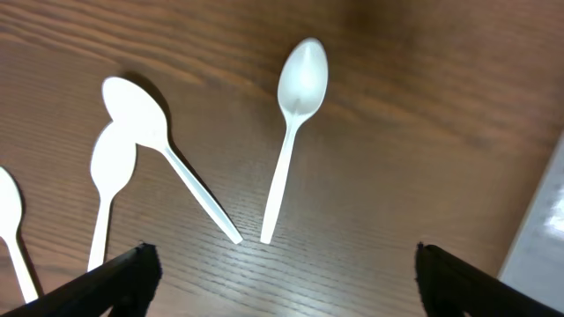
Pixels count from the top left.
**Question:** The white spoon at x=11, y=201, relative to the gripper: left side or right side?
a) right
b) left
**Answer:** b) left

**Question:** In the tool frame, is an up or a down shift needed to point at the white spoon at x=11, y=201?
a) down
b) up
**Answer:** a) down

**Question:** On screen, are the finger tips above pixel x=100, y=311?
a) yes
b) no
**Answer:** a) yes

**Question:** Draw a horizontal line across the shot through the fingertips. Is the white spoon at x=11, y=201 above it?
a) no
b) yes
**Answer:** b) yes

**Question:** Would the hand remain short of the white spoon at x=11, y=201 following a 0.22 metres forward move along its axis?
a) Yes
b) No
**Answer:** b) No

